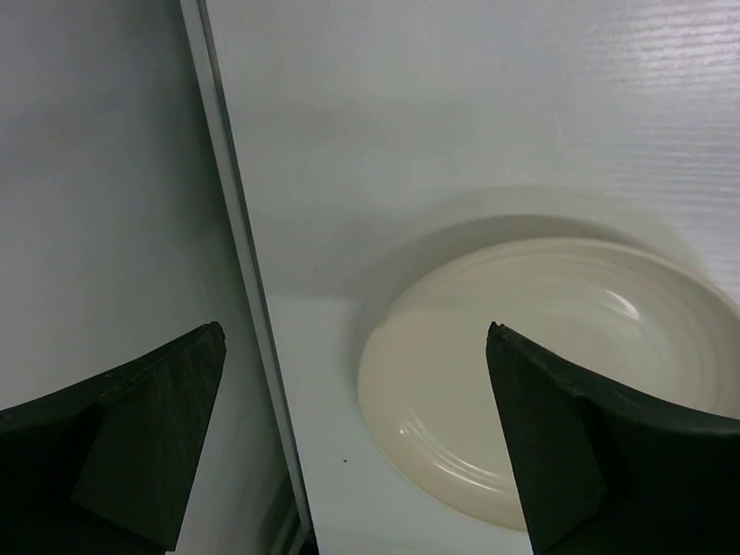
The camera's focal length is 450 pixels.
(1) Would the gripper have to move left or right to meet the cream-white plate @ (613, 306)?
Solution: right
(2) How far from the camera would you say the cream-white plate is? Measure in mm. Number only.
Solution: 220
